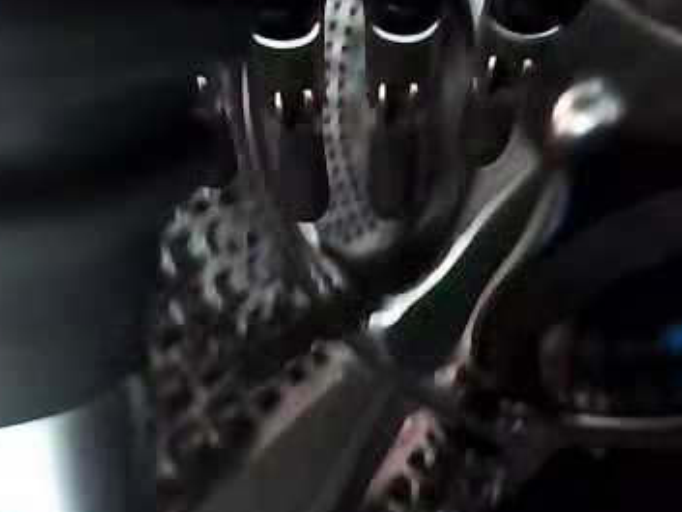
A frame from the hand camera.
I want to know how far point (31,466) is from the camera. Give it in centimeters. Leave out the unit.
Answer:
7
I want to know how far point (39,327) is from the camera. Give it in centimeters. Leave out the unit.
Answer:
6
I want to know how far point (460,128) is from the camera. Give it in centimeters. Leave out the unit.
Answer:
14
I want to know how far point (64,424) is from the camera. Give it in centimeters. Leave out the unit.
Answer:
7
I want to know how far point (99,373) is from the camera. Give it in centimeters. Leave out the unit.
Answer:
7
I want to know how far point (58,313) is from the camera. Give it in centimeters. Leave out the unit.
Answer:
6
